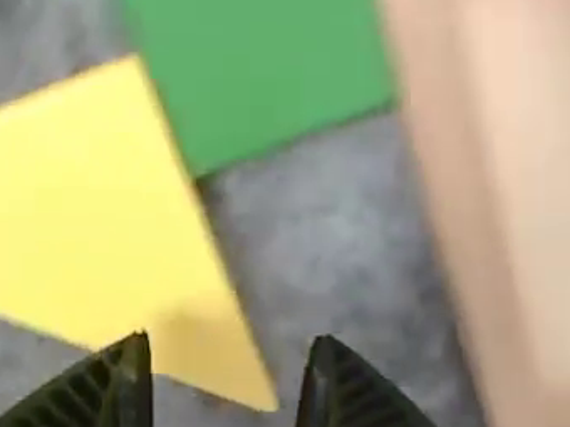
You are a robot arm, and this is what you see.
est. distance the surface at column 545, row 200 to the surface at column 386, row 39:
4.5 centimetres
viewer distance to the surface at column 346, row 141:
13.2 centimetres
spatial distance the surface at column 346, row 141 to the surface at column 357, row 0:
2.6 centimetres
the surface at column 386, row 39 range from camera:
11.7 centimetres
real distance the surface at column 171, row 248 to the surface at column 304, row 275:
2.7 centimetres
the surface at column 304, row 275 depth:
14.0 centimetres
the surface at column 171, row 248 depth estimate:
12.7 centimetres
depth at the surface at column 545, row 200:
13.9 centimetres
